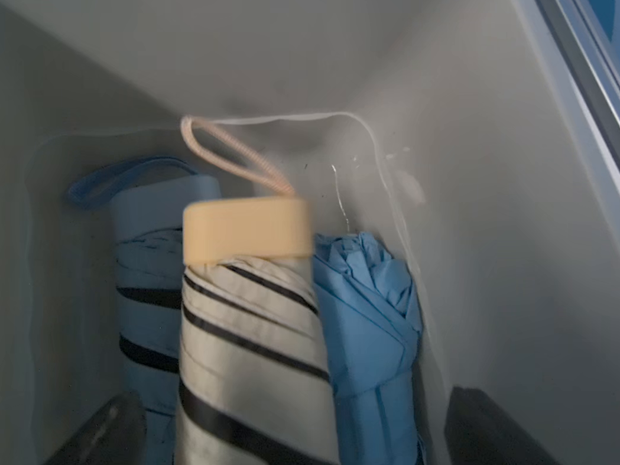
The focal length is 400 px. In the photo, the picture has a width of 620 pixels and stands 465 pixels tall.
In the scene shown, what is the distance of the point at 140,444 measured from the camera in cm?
9.7

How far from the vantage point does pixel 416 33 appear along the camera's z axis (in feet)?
0.551

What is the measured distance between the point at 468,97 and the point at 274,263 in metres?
0.109

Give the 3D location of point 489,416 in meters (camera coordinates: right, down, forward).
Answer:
(0.037, 0.035, 0.088)

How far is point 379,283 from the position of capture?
0.609 ft

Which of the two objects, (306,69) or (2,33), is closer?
(2,33)

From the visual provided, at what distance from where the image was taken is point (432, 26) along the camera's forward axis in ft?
0.541

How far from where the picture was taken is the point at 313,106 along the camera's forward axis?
0.198 metres

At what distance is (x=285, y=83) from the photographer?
172 mm

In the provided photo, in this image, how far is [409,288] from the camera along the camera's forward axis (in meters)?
0.197

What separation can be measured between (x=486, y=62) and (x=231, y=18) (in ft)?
0.342

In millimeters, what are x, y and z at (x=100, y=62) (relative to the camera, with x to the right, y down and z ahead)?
(-72, -55, 129)

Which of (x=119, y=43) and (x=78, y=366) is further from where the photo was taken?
(x=78, y=366)

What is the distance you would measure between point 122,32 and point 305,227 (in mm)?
88

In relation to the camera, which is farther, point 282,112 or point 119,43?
point 282,112

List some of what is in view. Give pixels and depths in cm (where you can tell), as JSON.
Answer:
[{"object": "pale blue umbrella", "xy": [146, 291]}, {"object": "brighter blue umbrella", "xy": [373, 328], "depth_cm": 18.0}]

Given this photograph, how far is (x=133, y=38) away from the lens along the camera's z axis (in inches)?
4.90
